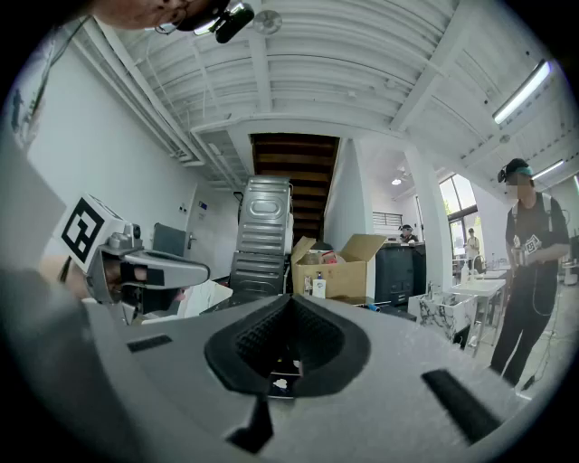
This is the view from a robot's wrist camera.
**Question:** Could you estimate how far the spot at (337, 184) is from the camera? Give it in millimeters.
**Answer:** It's 2227 mm away.

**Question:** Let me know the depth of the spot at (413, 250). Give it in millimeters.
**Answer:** It's about 1330 mm away.

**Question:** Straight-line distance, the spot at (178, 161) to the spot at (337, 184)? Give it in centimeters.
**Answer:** Looks like 283.5 cm.

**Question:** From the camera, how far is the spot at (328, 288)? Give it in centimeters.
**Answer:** I'd say 94.4 cm.

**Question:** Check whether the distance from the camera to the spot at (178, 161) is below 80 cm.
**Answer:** no

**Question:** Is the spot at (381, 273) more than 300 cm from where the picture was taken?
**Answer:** no

